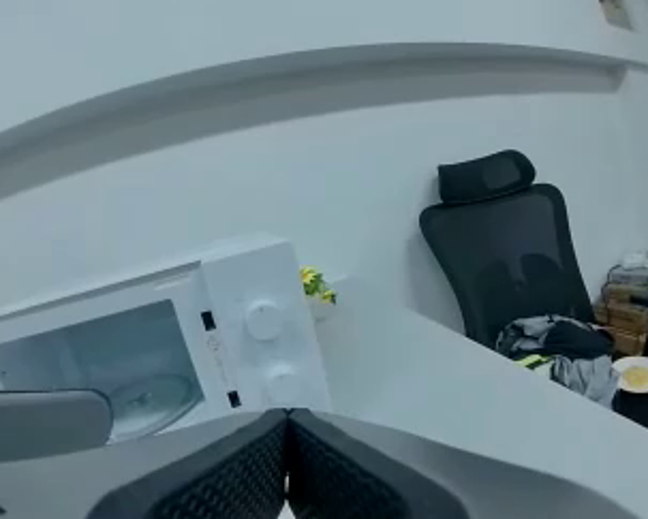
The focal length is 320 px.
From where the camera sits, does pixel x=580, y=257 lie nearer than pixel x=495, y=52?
No.
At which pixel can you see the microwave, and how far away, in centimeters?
x=140, y=334, 56cm
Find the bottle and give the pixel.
Not in the image.
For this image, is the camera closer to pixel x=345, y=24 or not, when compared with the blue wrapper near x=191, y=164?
Not in frame.
